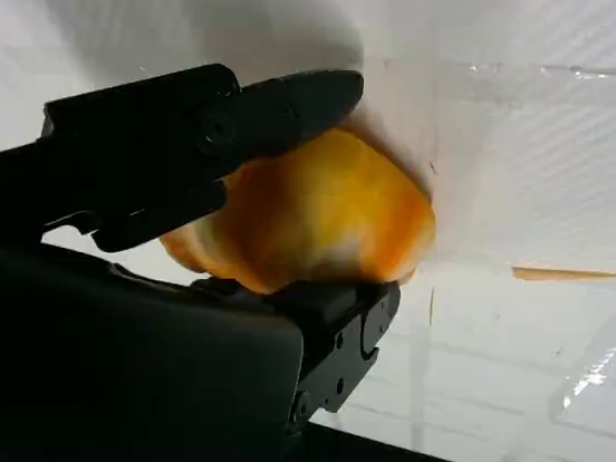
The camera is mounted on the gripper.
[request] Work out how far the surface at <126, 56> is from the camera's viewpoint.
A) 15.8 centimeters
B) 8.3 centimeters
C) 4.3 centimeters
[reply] A
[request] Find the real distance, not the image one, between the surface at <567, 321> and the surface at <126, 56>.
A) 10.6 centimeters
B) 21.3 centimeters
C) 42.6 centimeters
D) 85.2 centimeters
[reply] B
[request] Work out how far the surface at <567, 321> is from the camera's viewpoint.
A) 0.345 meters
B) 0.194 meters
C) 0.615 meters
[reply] B
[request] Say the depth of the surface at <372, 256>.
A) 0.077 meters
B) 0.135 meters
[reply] B
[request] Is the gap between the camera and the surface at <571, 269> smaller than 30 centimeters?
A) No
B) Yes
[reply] B
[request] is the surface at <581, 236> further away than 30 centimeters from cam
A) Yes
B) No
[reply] B
